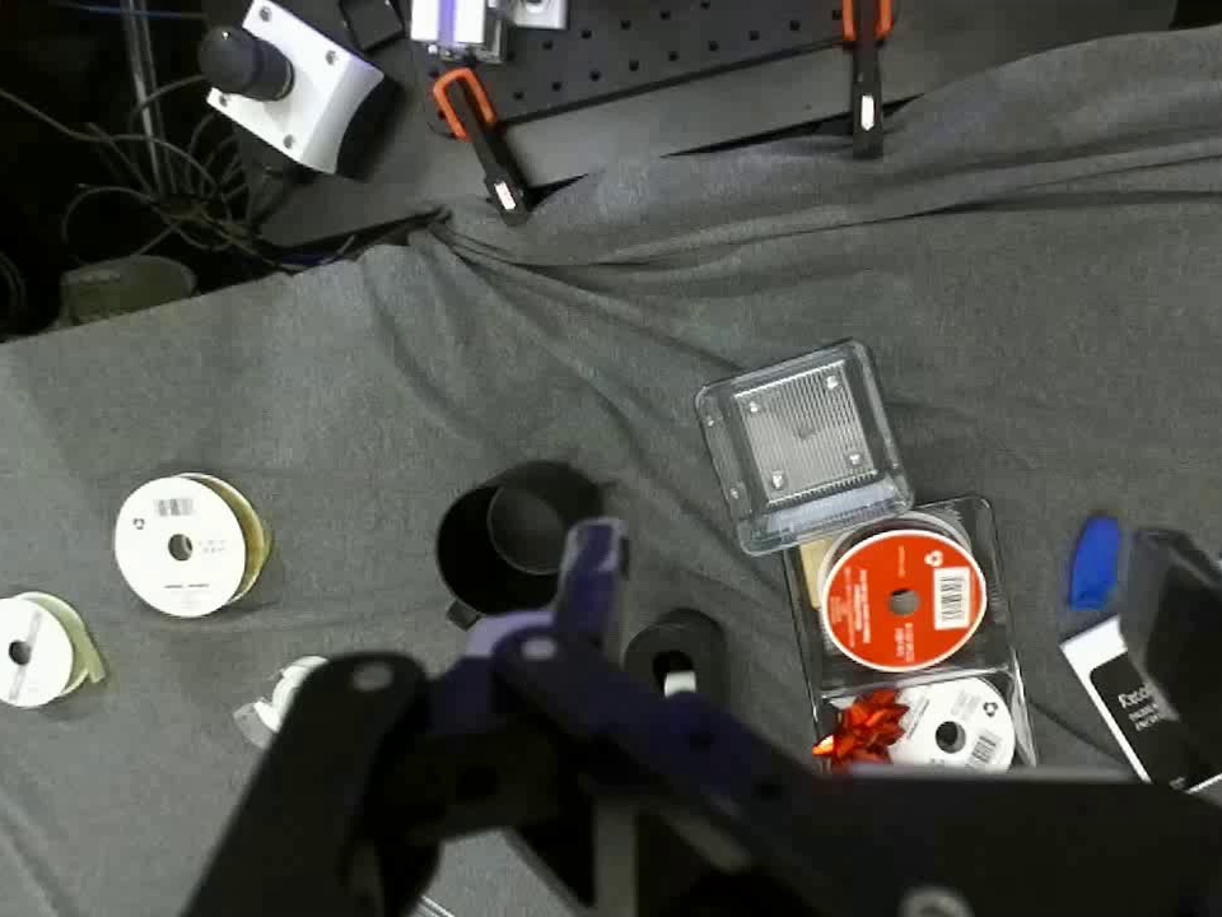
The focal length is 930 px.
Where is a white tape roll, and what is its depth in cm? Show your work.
Location: (33, 657)
Opposite edges: (8, 599), (52, 700)
Size in pixels = √((52 − 8)² + (700 − 599)²) = 110 px
Physical size ≈ 8.2 cm
Distance from the camera = focal length × physical size / size in pixels = 930 × 8.2 / 110 = 69.3 cm
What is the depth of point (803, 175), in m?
0.59
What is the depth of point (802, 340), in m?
0.61
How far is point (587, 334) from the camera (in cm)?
62.5
